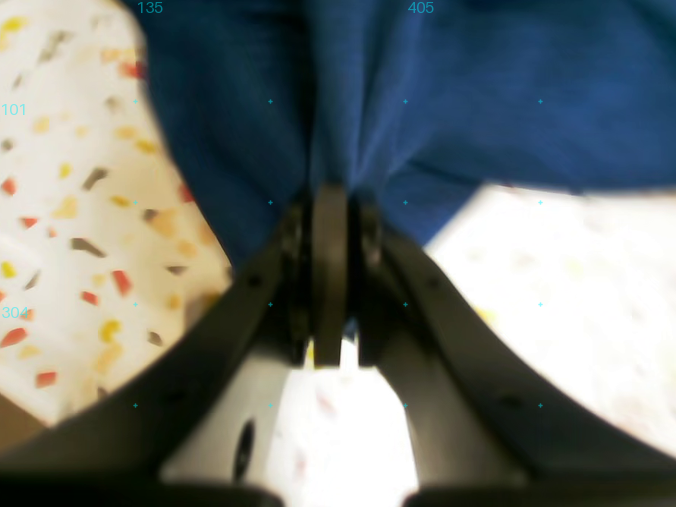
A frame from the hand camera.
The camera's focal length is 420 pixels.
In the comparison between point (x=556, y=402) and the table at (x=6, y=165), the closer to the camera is point (x=556, y=402).
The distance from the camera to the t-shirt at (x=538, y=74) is 18.1 cm.
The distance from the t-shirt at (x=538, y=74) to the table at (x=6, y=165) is 25.8 cm.
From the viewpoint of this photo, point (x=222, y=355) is 6.5 cm away.
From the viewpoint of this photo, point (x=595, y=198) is 20.2 cm away.
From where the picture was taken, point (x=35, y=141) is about 20.7 cm away.
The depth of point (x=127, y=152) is 20.6 cm.
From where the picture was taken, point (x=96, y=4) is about 20.2 cm away.
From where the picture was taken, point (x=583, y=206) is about 20.3 cm away.
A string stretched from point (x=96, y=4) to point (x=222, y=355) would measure 21.9 cm.
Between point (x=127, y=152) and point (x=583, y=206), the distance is 22.7 cm.
